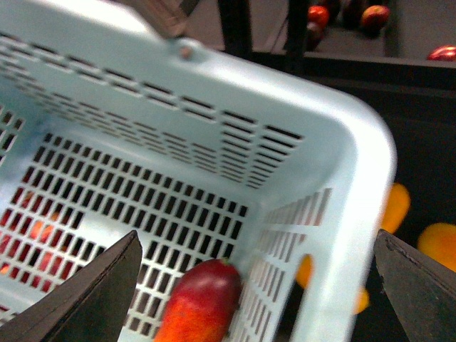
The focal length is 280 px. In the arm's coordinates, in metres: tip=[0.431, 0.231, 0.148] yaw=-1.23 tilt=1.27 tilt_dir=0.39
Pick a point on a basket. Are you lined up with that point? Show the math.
Basket: at (190, 145)
Going straight down, the gripper lands at: (267, 328)
Error right in the image: about -0.059 m
Error up in the image: about 0.150 m
Image right, in the arm's axes = (cos(yaw), sin(yaw)) = (cos(-1.23), sin(-1.23)) = (0.334, -0.942)
Image up, in the arm's axes = (-sin(yaw), cos(yaw)) = (0.942, 0.334)
Move = error right * image right + error up * image up = -0.059 * (0.334, -0.942) + 0.150 * (0.942, 0.334) = (0.122, 0.106) m
New position = tip + move = (0.431, 0.231) + (0.122, 0.106) = (0.553, 0.337) m
Distance to move = sqrt(0.122^2 + 0.106^2) = 0.162 m
Lined up (within 0.02 m)? 0.162 >= 0.02, so no
